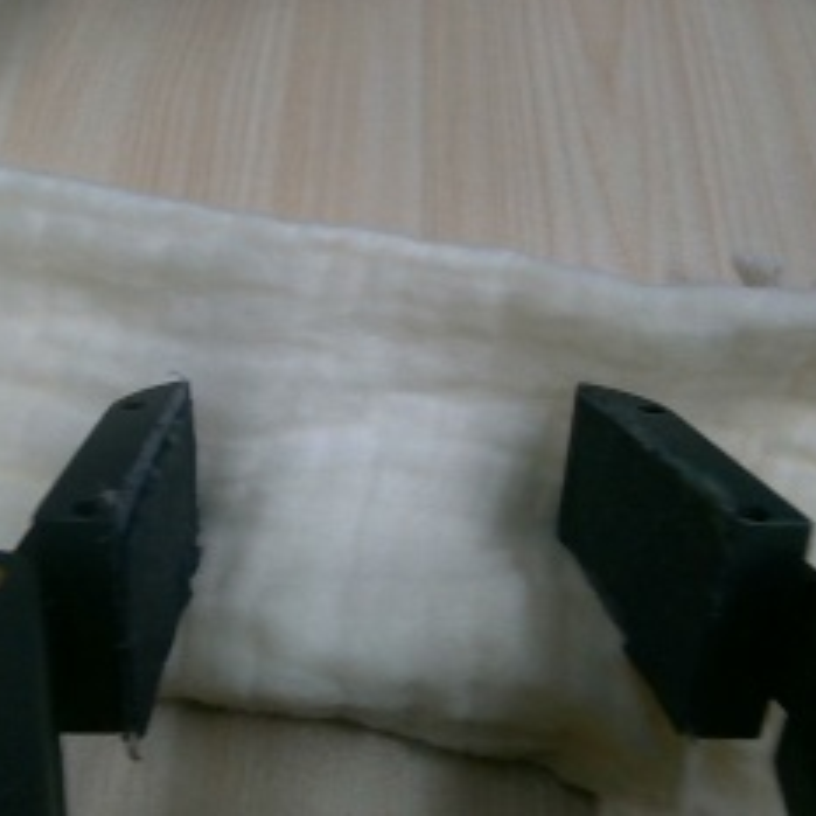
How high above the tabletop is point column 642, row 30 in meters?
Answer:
Its height is 0.000 m.
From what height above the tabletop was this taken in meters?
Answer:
It's 0.107 m up.
